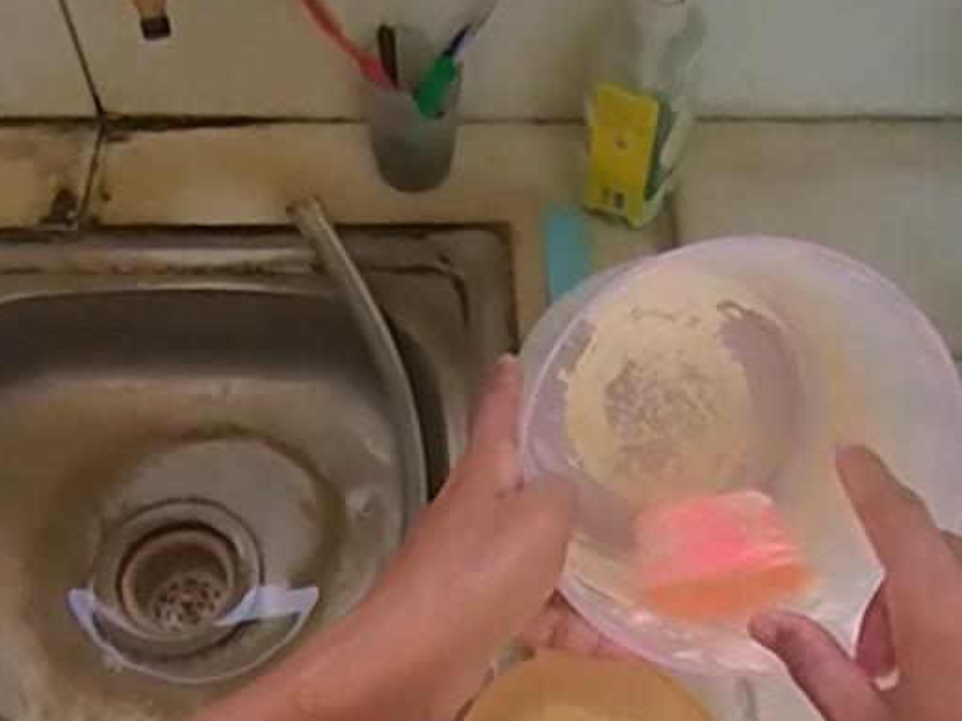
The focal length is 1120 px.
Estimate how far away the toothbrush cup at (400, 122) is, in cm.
74.1
